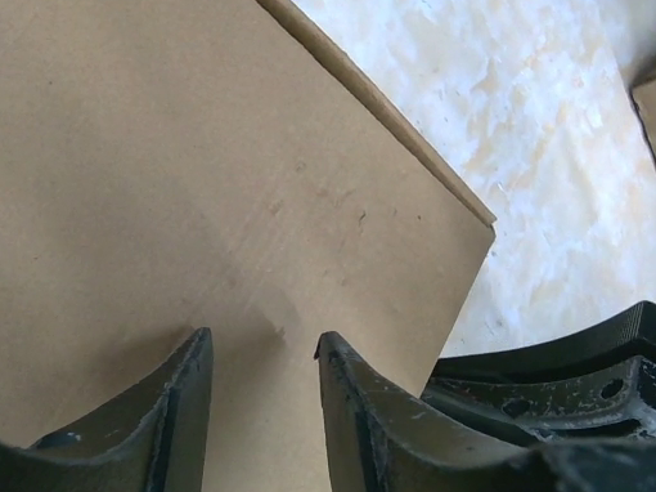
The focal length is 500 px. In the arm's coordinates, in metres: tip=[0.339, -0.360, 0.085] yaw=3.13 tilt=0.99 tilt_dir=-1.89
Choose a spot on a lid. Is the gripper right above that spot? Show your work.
Lid: at (107, 202)
Going straight down, the gripper lands at: (254, 342)
Error right in the picture ≈ -0.045 m
Error up in the picture ≈ 0.041 m
Picture right, in the arm's axes = (cos(yaw), sin(yaw)) = (cos(3.13), sin(3.13)) = (-1.000, 0.012)
Picture up, in the arm's axes = (-sin(yaw), cos(yaw)) = (-0.012, -1.000)
Move = error right * picture right + error up * picture up = -0.045 * (-1.000, 0.012) + 0.041 * (-0.012, -1.000) = (0.045, -0.042) m
Goal = tip + move = (0.339, -0.360) + (0.045, -0.042) = (0.384, -0.402) m
Distance to move = sqrt(0.045^2 + (-0.042)^2) = 0.062 m
Lined up (within 0.02 m)? 0.062 >= 0.02, so no
